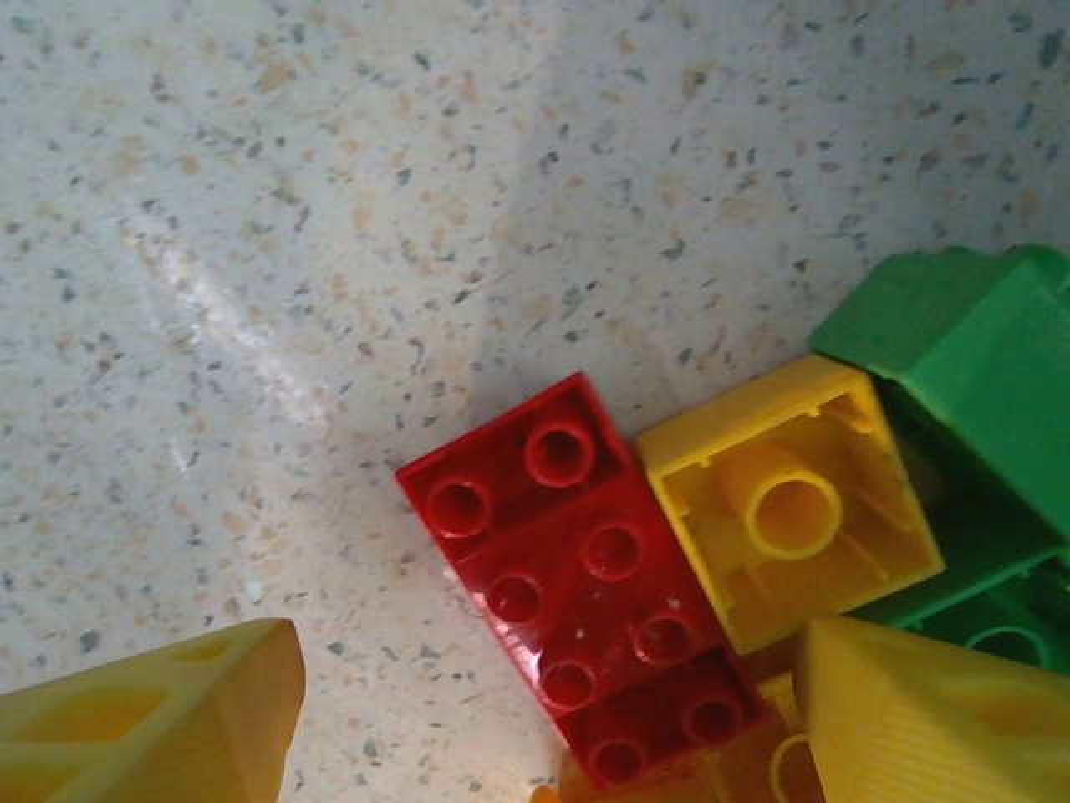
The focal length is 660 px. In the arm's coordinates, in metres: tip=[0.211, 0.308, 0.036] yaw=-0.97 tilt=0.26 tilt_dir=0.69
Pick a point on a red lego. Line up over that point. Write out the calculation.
Red lego: pixel (587, 577)
Going straight down, the gripper lands at: (547, 632)
Gap right in the image ≈ 0.006 m
Gap up in the image ≈ 0.008 m
Image right, in the arm's axes = (cos(yaw), sin(yaw)) = (cos(-0.97), sin(-0.97)) = (0.565, -0.825)
Image up, in the arm's axes = (-sin(yaw), cos(yaw)) = (0.825, 0.565)
Move = gap right · image right + gap up · image up = 0.006 · (0.565, -0.825) + 0.008 · (0.825, 0.565) = (0.010, 0.000) m
New position = tip + move = (0.211, 0.308) + (0.010, 0.000) = (0.221, 0.308) m
Length of the move = √(0.010² + 0.000²) = 0.010 m
Already lined up (within 0.02 m)? 0.010 < 0.02, so yes
